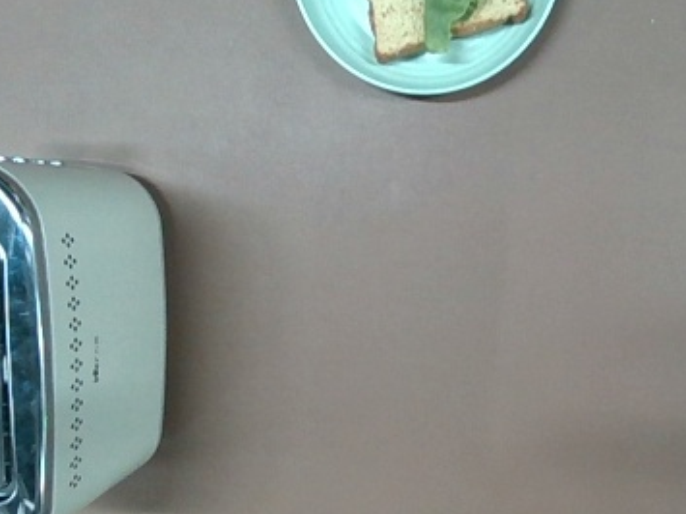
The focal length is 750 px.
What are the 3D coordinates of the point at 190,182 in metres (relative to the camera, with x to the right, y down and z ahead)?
(-0.120, -0.058, 0.634)

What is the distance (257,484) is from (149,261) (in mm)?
207

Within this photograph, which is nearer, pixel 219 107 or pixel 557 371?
pixel 557 371

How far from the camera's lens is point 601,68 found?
0.55 metres

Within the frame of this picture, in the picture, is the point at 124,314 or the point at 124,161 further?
the point at 124,161

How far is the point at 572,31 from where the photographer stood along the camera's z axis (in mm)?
557

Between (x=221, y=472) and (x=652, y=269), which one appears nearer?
(x=652, y=269)

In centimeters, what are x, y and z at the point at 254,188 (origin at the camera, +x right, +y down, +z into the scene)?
(-6.9, -5.3, 62.2)

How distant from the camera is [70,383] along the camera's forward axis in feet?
1.64

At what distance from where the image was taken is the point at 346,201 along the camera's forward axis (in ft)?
1.99

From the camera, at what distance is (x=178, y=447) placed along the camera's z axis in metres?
0.66

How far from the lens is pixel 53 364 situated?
484 millimetres

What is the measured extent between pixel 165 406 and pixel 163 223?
0.508 feet

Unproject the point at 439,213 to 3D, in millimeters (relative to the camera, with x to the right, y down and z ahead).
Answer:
(76, -34, 590)

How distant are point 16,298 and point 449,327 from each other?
30.3cm

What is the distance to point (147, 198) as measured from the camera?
0.62 metres

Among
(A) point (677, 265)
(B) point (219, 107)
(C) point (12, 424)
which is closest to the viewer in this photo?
(C) point (12, 424)

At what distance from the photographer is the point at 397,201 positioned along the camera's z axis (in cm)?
59.7

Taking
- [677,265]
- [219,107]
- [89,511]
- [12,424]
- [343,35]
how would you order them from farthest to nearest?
[89,511], [219,107], [343,35], [677,265], [12,424]

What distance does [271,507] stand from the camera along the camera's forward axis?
0.64 metres

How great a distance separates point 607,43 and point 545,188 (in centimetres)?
11.5

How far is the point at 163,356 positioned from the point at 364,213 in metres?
0.20

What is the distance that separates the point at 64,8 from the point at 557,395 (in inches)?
19.46
